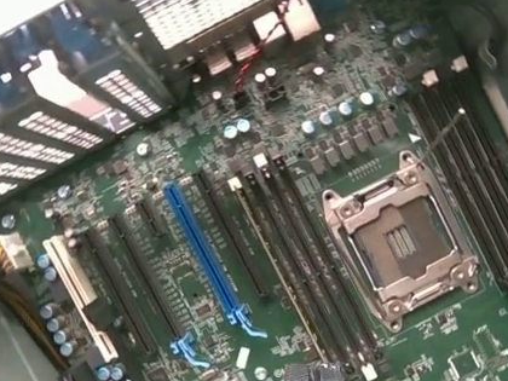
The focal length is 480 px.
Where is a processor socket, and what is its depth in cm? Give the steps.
Position in the image: (398, 236)
Edges: (372, 184), (431, 300)
Span in the image = √((431 − 372)² + (300 − 184)²) = 130 px
Actual span ≈ 8.3 cm
Distance = focal length × actual span / span in the image = 480 × 8.3 / 130 = 30.6 cm
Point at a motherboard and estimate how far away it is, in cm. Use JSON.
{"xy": [332, 208], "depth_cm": 30.8}
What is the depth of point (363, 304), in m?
0.312
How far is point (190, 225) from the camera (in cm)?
30.2
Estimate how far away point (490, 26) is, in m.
0.269
